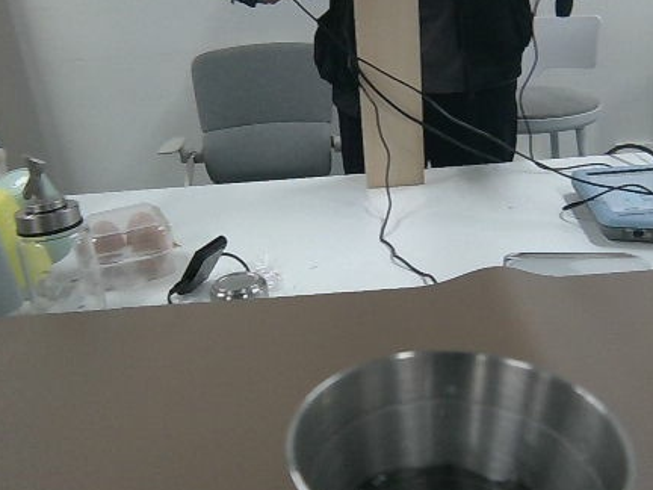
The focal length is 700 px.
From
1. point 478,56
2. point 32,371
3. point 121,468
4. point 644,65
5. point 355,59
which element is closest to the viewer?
point 121,468

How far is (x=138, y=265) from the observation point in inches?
33.68

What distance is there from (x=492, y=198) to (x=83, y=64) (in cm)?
175.5

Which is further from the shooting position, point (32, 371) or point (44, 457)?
point (32, 371)

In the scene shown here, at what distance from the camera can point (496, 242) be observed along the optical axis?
868mm

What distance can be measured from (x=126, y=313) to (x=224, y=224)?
492 millimetres

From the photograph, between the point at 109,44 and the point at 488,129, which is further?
the point at 109,44

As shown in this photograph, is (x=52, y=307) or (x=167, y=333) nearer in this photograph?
(x=167, y=333)

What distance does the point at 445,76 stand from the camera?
135.5 cm

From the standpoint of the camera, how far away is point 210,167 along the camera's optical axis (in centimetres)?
222.6

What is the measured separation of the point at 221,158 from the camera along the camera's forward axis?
2216 mm

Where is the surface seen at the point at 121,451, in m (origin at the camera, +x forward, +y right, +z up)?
(0.385, -0.109, -0.110)

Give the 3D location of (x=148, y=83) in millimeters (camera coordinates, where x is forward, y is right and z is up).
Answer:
(2370, -584, 533)

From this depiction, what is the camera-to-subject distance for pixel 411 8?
102.8 centimetres

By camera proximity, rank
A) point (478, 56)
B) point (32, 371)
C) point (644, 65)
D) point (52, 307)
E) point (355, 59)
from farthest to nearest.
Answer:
point (644, 65)
point (478, 56)
point (355, 59)
point (52, 307)
point (32, 371)

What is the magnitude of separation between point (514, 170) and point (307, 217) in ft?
1.208

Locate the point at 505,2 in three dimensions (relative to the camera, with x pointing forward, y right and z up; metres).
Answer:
(1.352, 0.351, 0.476)

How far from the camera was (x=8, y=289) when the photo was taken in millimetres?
621

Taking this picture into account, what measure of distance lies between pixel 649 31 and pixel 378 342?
2.193 meters

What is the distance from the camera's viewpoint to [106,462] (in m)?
0.376

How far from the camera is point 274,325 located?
497 millimetres

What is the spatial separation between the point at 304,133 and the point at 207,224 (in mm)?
1229

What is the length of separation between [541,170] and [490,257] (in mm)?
369
